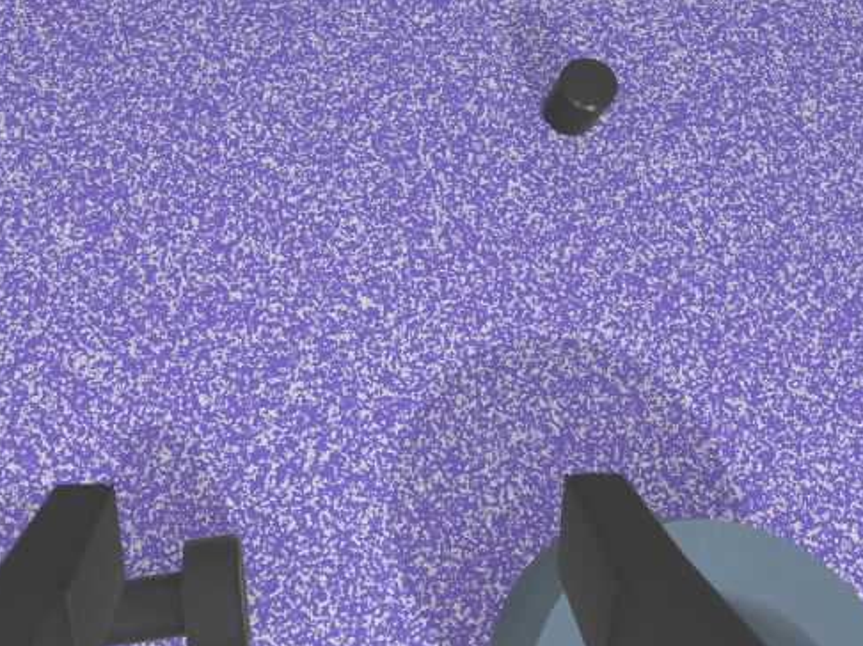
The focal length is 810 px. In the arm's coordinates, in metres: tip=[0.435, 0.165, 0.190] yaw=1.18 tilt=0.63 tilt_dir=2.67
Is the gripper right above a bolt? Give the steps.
Bolt: at (137, 618)
Where the gripper would land if it went straight down: (312, 508)
Error right in the image: about -0.053 m
Error up in the image: about -0.031 m
Image right, in the arm's axes = (cos(yaw), sin(yaw)) = (cos(1.18), sin(1.18)) = (0.381, 0.925)
Image up, in the arm's axes = (-sin(yaw), cos(yaw)) = (-0.925, 0.381)
Move = error right * image right + error up * image up = -0.053 * (0.381, 0.925) + (-0.031) * (-0.925, 0.381) = (0.008, -0.061) m
Target = tip + move = (0.435, 0.165) + (0.008, -0.061) = (0.443, 0.104) m
Length of the move = sqrt(0.008^2 + (-0.061)^2) = 0.062 m
Lined up (within 0.02 m)? 0.062 >= 0.02, so no
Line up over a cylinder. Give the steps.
Cylinder: at (579, 96)
Where the gripper would land if it went straight down: (312, 508)
Error right in the image: about 0.102 m
Error up in the image: about 0.148 m
Image right, in the arm's axes = (cos(yaw), sin(yaw)) = (cos(1.18), sin(1.18)) = (0.381, 0.925)
Image up, in the arm's axes = (-sin(yaw), cos(yaw)) = (-0.925, 0.381)
Move = error right * image right + error up * image up = 0.102 * (0.381, 0.925) + 0.148 * (-0.925, 0.381) = (-0.098, 0.151) m
Target = tip + move = (0.435, 0.165) + (-0.098, 0.151) = (0.337, 0.316) m
Length of the move = sqrt((-0.098)^2 + 0.151^2) = 0.180 m
Lined up to begin with (within 0.02 m)? 0.180 >= 0.02, so no
